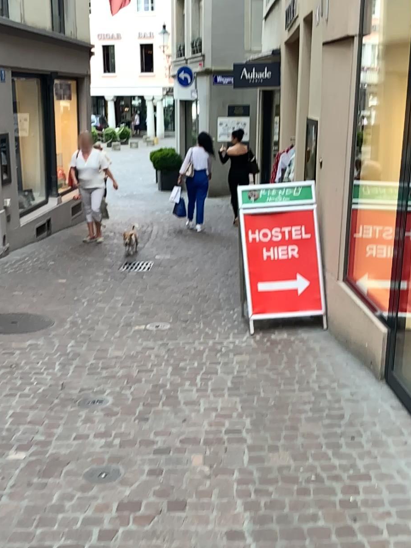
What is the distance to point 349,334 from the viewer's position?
4.97m

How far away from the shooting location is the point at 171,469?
334 centimetres

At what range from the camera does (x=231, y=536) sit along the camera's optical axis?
2774 millimetres

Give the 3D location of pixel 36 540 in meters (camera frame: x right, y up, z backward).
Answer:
(-0.66, -1.04, -2.76)

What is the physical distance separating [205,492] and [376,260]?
6.46 ft

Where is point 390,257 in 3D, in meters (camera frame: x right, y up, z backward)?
(1.08, 0.09, -4.23)

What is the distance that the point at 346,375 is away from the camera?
4.49 metres

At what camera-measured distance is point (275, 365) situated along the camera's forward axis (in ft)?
15.5

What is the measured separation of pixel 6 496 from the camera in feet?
10.2

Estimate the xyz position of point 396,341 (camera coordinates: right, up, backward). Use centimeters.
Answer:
(114, -40, -430)

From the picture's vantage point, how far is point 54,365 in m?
4.81

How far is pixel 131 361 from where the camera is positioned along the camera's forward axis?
4.86m

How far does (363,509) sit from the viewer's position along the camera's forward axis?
294cm
